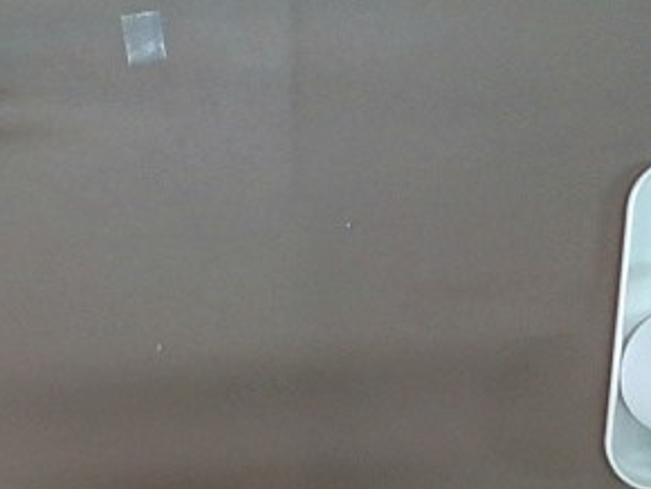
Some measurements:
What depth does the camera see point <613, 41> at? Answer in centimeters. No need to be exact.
58 cm
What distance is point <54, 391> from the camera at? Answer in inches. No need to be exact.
22 in
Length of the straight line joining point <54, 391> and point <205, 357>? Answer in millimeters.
102 mm
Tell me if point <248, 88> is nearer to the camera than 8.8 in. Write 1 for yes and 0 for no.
0
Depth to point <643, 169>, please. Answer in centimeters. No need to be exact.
59 cm
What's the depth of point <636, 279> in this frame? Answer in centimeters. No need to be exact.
59 cm
